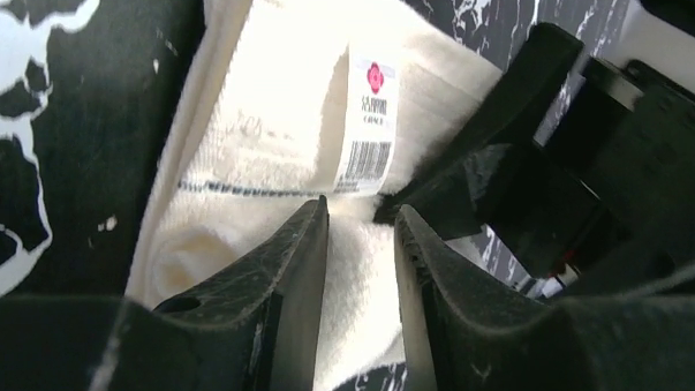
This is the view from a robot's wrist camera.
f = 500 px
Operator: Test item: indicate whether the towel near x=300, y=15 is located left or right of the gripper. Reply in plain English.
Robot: With respect to the fingers, the towel near x=300, y=15 is located on the left.
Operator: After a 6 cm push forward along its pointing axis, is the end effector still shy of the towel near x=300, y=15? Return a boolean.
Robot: False
